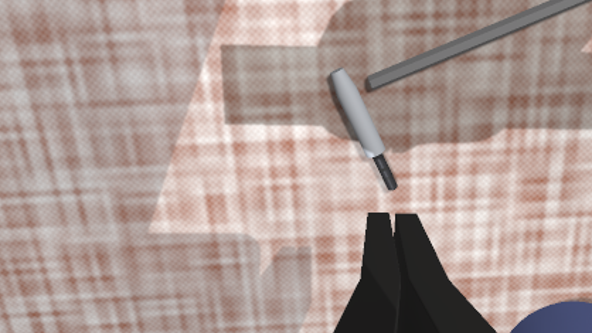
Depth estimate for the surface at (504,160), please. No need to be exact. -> about 7 inches
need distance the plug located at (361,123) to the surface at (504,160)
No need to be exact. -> about 2 inches
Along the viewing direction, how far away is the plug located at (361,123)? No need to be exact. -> about 6 inches
